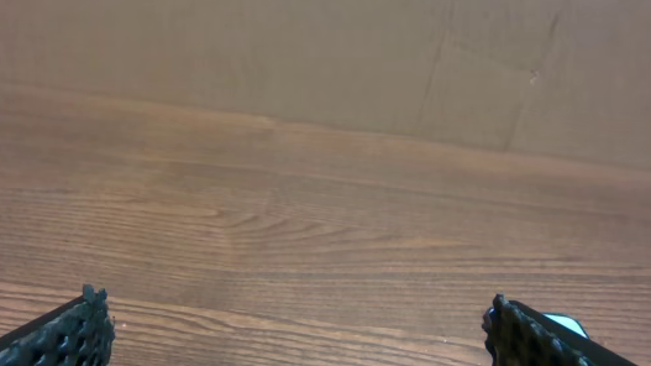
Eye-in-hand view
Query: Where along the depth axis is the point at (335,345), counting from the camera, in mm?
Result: 289
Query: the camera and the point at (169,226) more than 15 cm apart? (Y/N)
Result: Y
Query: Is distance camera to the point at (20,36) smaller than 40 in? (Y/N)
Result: Y
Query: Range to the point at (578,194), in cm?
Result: 55.0
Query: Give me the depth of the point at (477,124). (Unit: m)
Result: 0.629
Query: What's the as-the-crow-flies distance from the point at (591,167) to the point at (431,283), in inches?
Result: 17.0
